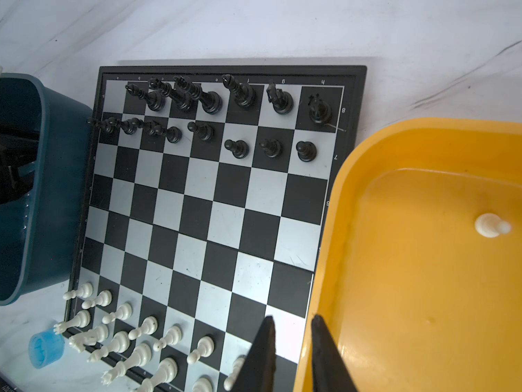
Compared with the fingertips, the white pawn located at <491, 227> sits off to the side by 14.1 cm to the right.
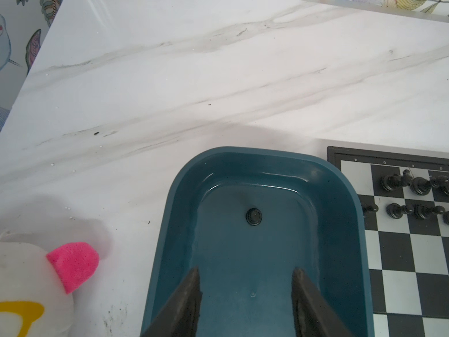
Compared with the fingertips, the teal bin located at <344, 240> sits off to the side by 9.0 cm to the right.
